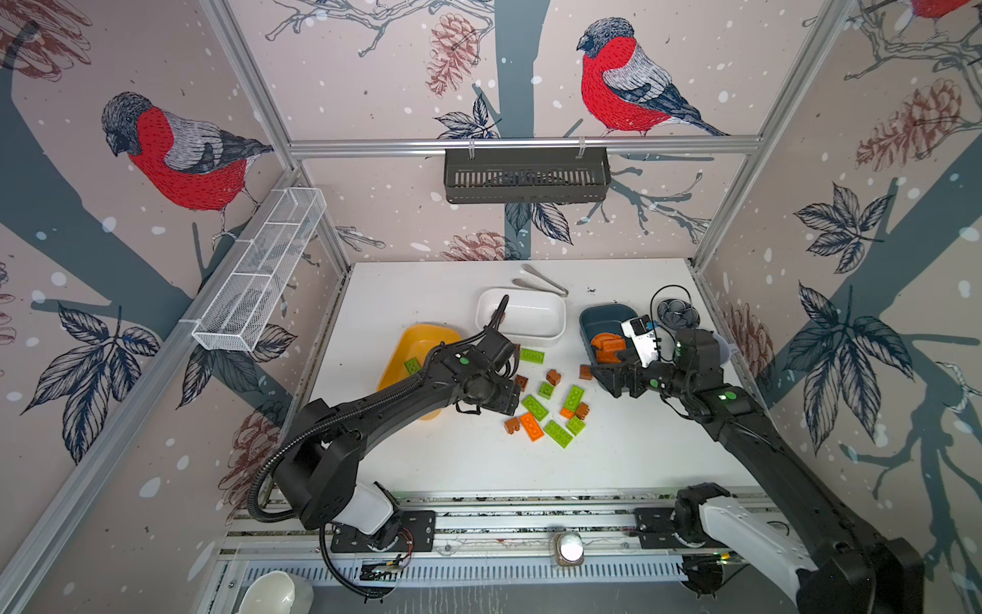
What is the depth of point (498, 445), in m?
0.88
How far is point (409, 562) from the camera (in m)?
0.71
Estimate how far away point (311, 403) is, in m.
0.46
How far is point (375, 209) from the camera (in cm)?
112.7
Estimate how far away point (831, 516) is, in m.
0.43
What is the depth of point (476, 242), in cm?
124.0
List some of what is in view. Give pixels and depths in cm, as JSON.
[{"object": "dark patterned ceramic bowl", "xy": [674, 311], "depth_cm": 107.2}, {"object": "metal tongs", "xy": [537, 280], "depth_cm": 121.2}, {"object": "brown 2x2 lego on side", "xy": [552, 376], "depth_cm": 94.9}, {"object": "black hanging wire basket", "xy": [525, 178], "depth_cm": 108.7}, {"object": "green 2x3 lego on orange", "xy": [573, 399], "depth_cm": 91.7}, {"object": "round silver button", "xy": [569, 546], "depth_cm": 63.8}]
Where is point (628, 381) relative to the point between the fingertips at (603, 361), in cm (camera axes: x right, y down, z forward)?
2.1, 2.2, -9.3
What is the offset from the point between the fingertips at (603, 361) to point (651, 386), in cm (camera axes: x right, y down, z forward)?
6.0, 2.7, -10.3
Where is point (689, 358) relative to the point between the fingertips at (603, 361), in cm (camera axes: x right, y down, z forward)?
9.8, -3.4, -16.9
